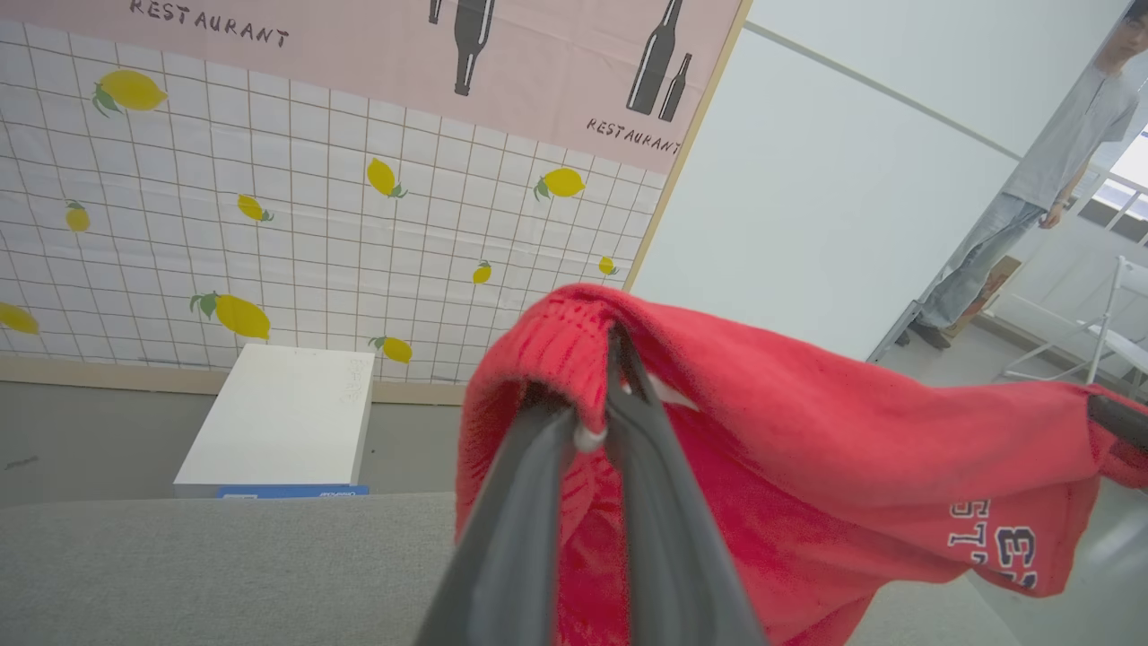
**one word, left or right: which side of the white box near (281, 436) is the red garment near (918, 514) on in the picture?**
Right.

**Which way, closer to the camera or farther from it, must the white box near (281, 436) be carried to arrive at the red garment near (918, 514)?**
Closer.

**Is the white box near (281, 436) narrow enough for the fingers, given they open to 0.44 m?**
Yes.

